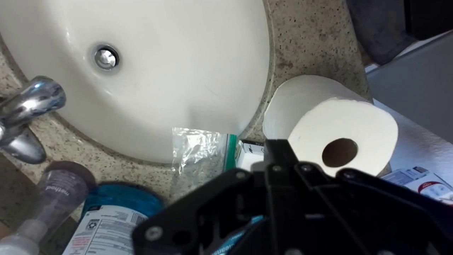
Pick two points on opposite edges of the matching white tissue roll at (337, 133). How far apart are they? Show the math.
Actual size ≈ 16.9 cm
Opposite edges: (274, 94), (387, 163)
Size in the image = √((387 − 274)² + (163 − 94)²) = 132 px
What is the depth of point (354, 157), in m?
0.312
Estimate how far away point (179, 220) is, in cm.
9.1
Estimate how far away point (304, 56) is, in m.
0.370
